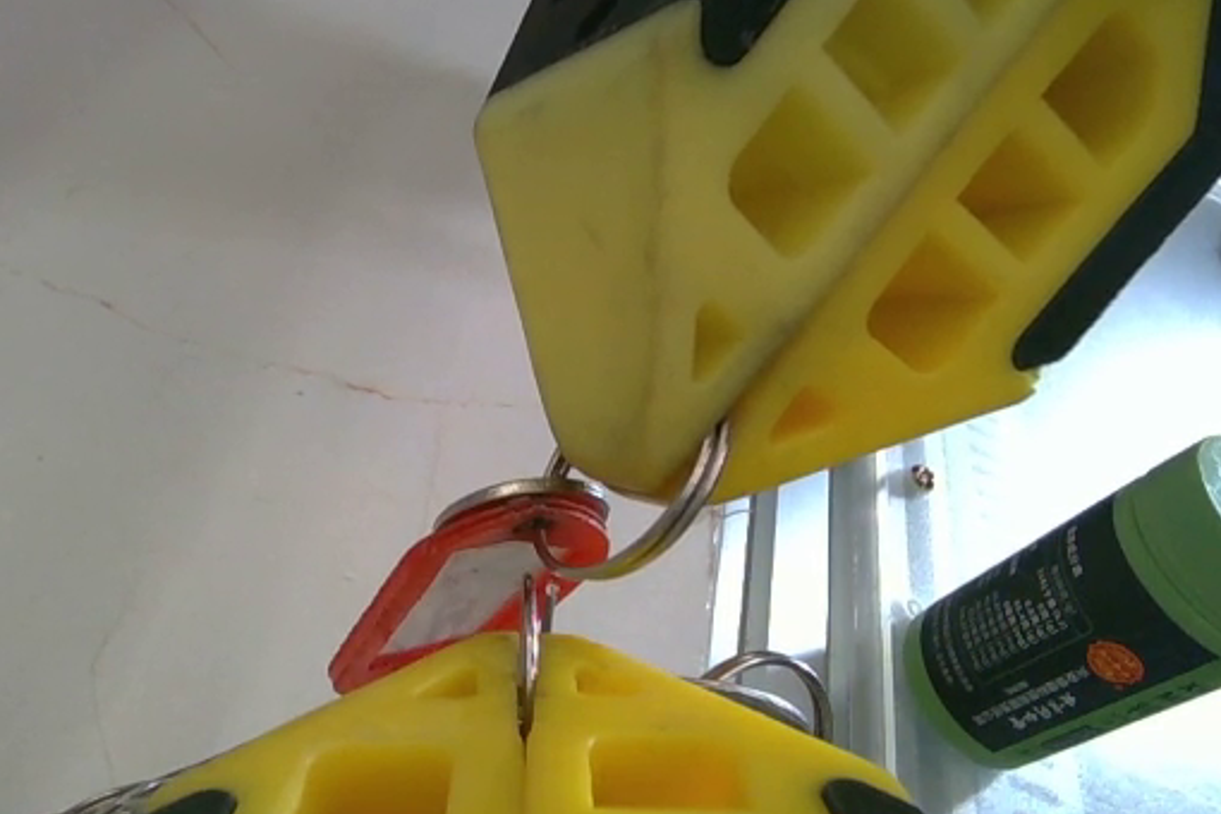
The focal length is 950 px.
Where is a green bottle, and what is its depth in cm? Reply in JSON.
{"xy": [1100, 602], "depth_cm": 22.6}
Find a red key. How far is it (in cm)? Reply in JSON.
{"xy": [453, 606], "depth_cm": 10.6}
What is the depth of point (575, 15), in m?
0.084
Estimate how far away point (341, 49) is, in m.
0.374
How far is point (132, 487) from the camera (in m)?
0.233
